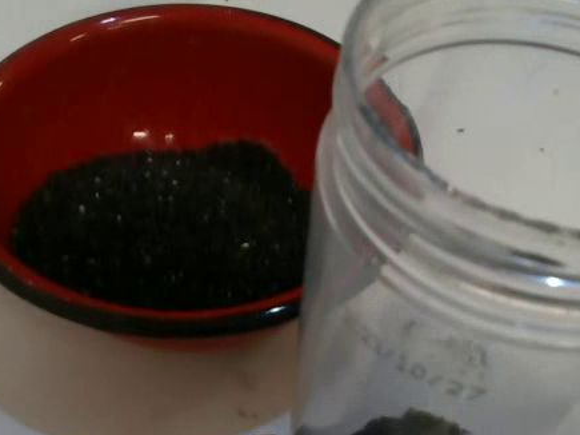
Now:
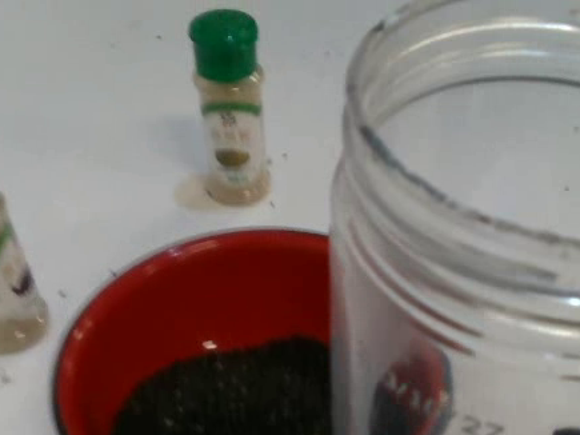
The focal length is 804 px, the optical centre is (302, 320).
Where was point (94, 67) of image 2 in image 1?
out of view
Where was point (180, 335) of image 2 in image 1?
[106, 119]
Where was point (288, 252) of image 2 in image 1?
[240, 37]
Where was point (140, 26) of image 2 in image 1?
out of view
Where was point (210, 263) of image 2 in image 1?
[146, 40]
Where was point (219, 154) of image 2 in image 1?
out of view
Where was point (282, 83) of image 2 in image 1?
out of view
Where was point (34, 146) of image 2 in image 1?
out of view
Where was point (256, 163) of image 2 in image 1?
out of view
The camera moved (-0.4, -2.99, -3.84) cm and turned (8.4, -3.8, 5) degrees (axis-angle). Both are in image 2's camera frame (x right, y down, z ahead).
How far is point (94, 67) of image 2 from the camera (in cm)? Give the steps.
In image 1: out of view, so can't triangulate
Depth by eye ≈ 60.3 cm
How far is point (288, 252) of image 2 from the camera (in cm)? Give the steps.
In image 1: (240, 37)
Lens distortion: small
With the camera's turn undone = (240, 37) rotated by (-8.4, 3.8, -5) degrees = (276, 168)
Disparity in y = 168 - 252 = -84 px
Pixels from centre = 168 - 320 = -152 px
Depth = (focal length × move down - pixels from centre × move ahead) / disparity = (804 × (-2.99) - (-152) × (-3.84)) / (-84) = (-2403.96 - 583.68) / (-84) = -2987.64 / (-84) = 35.6 cm
